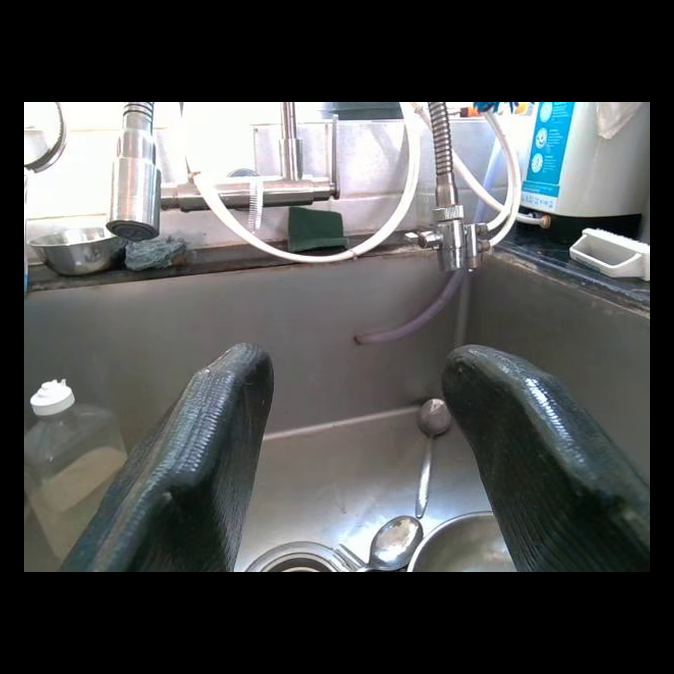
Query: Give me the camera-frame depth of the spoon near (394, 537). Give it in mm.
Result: 372 millimetres.
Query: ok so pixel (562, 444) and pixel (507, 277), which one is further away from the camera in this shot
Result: Pixel (507, 277).
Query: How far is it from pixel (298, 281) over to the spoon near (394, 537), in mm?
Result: 266 millimetres.
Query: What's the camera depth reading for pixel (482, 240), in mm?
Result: 358 millimetres.
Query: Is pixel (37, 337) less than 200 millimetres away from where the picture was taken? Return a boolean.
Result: False
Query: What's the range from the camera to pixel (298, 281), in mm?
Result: 435 millimetres.
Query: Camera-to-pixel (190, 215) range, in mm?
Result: 427 millimetres.
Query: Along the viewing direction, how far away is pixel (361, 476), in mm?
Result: 461 millimetres.
